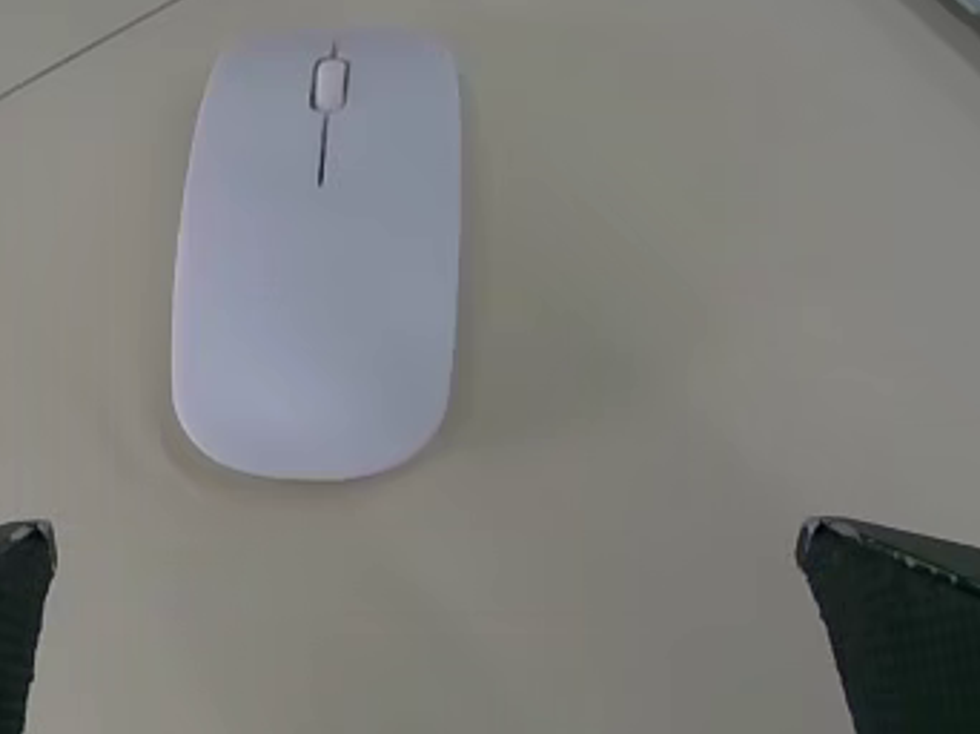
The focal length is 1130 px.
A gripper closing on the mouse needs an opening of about 64 millimetres.
